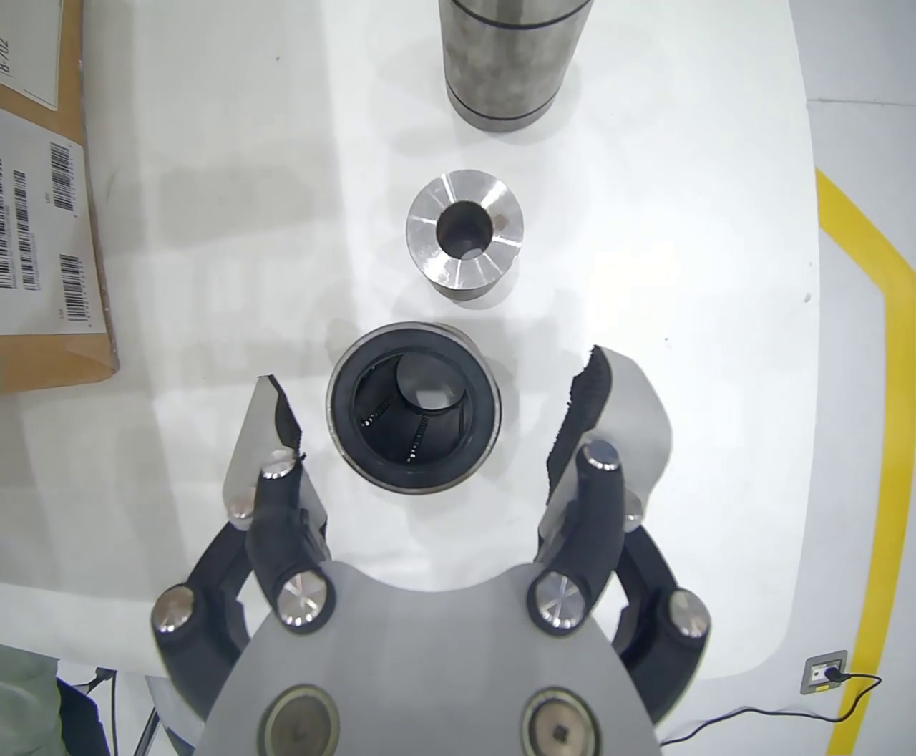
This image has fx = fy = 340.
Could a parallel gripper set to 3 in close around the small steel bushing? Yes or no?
yes
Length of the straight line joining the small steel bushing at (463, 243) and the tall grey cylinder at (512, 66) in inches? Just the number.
2.5
